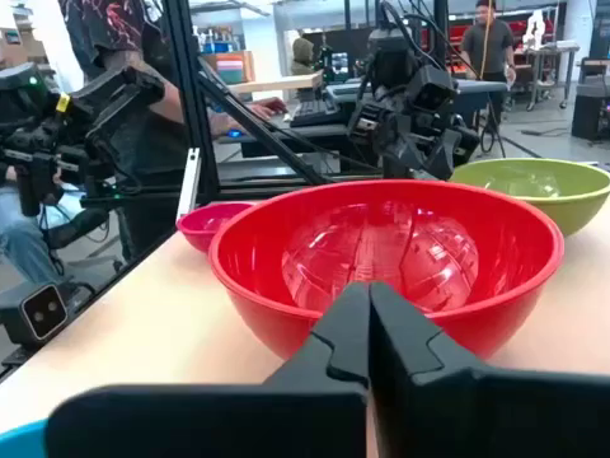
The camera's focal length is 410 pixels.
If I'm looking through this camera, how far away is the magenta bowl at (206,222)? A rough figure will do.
It's about 24 in away.

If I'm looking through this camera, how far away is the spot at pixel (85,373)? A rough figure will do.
It's about 15 in away.

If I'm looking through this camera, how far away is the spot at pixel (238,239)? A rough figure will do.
It's about 13 in away.

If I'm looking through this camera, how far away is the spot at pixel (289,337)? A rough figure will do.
It's about 9 in away.

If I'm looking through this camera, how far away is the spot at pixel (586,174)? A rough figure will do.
It's about 21 in away.

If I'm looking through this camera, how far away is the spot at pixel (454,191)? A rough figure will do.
It's about 15 in away.

